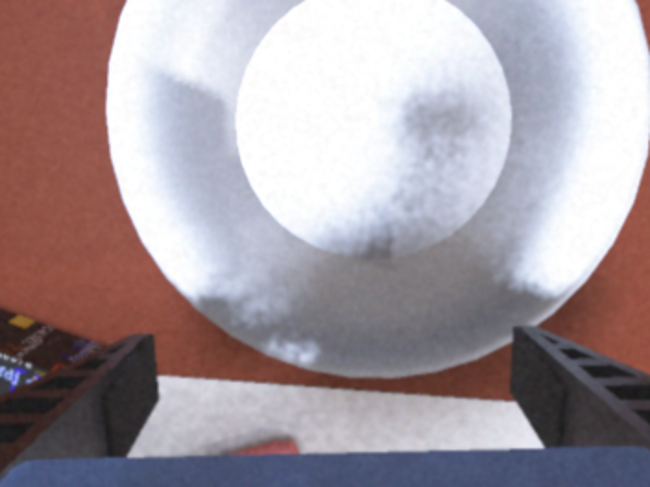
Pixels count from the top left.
<question>In the wrist image, what vertical offset does the plate at <379, 102> have from the end effector's pointing axis?</question>
<answer>up by 2.2 inches</answer>
<question>What's the sideways correction so the jaws line up with the plate at <379, 102>?</question>
<answer>right by 0.5 inches</answer>
<question>Sideways adjustment for the surface at <48, 283>?</question>
<answer>left by 3.6 inches</answer>
